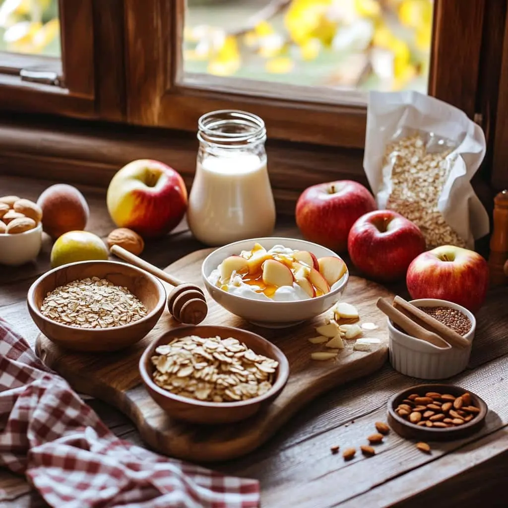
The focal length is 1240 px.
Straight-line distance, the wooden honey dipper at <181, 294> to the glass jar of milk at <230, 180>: 20.9 centimetres.
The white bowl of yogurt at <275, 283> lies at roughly 118.4 centimetres from the camera.
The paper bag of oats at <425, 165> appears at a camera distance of 135.0 centimetres.
